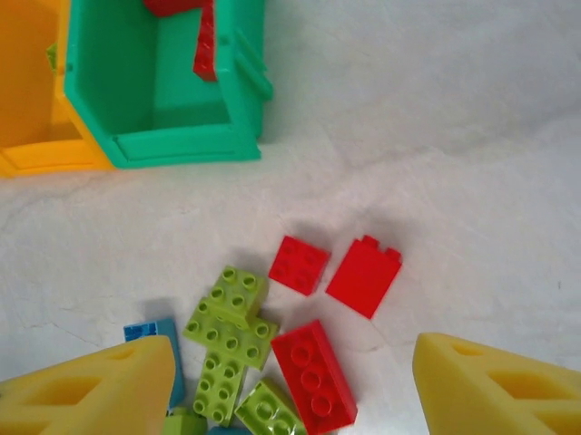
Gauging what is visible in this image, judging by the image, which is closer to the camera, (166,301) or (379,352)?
(379,352)

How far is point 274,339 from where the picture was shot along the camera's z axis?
9.14 inches

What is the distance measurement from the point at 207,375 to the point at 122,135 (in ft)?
0.61

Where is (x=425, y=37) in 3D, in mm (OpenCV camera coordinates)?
(94, -123, 239)

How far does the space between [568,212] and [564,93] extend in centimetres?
7.1

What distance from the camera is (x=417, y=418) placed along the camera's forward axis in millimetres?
223

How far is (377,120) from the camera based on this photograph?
24.5 centimetres

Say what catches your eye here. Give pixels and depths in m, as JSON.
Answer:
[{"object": "green bin", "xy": [182, 145], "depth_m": 0.247}]

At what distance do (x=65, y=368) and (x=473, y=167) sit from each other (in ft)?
0.76

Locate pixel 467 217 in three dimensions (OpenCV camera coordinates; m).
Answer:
(0.114, -0.001, 0.222)

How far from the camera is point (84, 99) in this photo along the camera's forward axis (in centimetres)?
23.6

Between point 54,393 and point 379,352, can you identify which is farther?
point 379,352

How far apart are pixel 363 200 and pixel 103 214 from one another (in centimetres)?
22.7

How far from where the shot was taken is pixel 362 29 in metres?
0.25

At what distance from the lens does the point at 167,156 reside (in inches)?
10.10

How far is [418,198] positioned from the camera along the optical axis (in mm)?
233

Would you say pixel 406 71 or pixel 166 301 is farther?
pixel 166 301

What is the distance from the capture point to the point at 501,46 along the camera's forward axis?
0.22 meters
